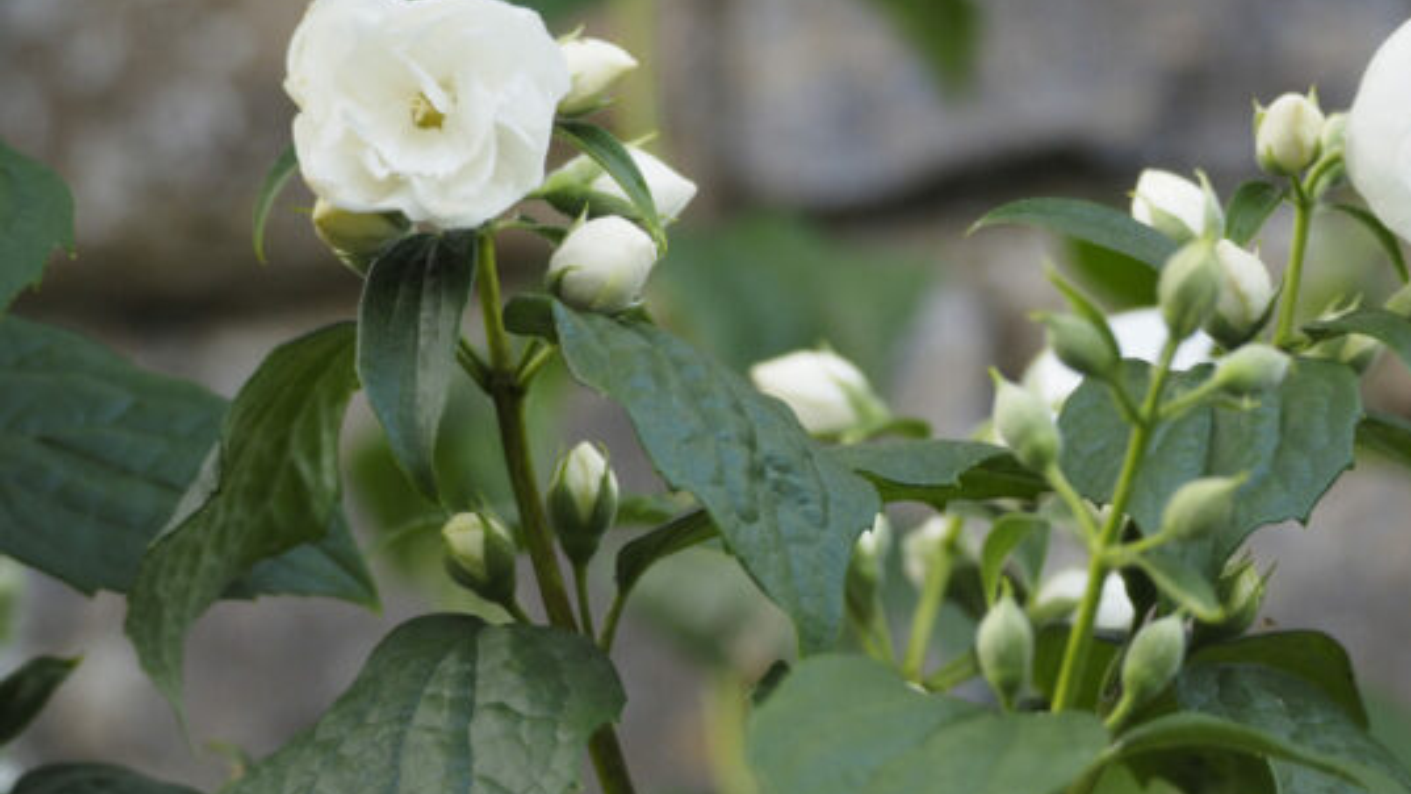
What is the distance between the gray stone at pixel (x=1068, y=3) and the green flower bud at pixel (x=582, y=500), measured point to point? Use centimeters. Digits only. 82.9
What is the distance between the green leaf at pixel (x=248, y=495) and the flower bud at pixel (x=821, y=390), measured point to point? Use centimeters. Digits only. 10.8
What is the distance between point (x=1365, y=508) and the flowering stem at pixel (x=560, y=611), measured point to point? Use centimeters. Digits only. 83.0
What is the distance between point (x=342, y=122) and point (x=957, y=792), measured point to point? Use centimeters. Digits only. 11.8
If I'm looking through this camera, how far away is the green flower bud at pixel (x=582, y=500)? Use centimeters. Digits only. 43.2
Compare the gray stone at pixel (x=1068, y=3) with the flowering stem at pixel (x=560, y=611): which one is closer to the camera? flowering stem
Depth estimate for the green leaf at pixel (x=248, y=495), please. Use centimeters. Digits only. 42.2
